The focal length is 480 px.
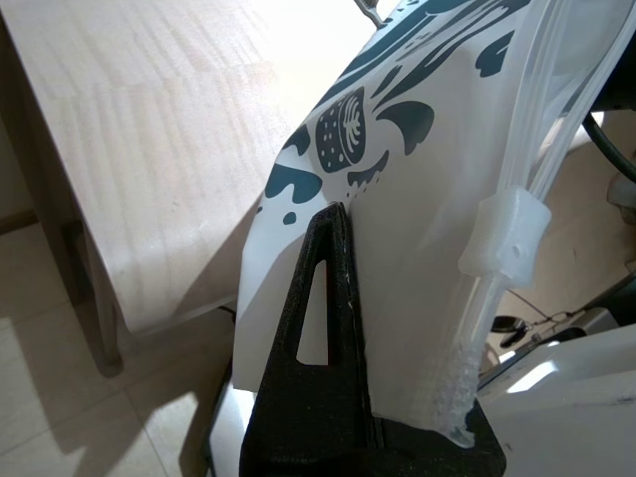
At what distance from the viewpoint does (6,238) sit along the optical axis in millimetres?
925

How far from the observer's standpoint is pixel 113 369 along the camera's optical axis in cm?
91.5

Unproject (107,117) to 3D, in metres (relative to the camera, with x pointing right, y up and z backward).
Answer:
(-0.119, 0.068, -0.263)

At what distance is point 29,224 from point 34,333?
0.725ft

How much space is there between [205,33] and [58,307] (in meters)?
0.80

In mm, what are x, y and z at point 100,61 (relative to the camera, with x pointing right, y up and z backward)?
(-129, 104, -274)

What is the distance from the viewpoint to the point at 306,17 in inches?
13.78

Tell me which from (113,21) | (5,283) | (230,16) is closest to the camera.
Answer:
(113,21)

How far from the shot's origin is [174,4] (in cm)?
30.9

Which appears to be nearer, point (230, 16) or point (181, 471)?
point (230, 16)

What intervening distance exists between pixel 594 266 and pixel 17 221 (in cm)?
164.0

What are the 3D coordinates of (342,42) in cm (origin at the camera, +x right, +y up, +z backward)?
(1.7, 14.6, -35.4)

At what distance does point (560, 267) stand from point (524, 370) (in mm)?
1190

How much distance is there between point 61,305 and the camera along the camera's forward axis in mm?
928

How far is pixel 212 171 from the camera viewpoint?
277 mm

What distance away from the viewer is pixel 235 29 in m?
0.32

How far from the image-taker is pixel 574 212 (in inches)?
63.48

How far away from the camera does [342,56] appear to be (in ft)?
1.15

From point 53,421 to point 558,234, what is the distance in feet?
4.88

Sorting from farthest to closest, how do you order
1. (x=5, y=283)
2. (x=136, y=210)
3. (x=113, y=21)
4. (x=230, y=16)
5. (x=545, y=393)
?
(x=5, y=283)
(x=545, y=393)
(x=230, y=16)
(x=113, y=21)
(x=136, y=210)

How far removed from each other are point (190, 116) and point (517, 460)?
1.138 feet

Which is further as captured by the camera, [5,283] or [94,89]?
[5,283]

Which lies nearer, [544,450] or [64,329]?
[544,450]
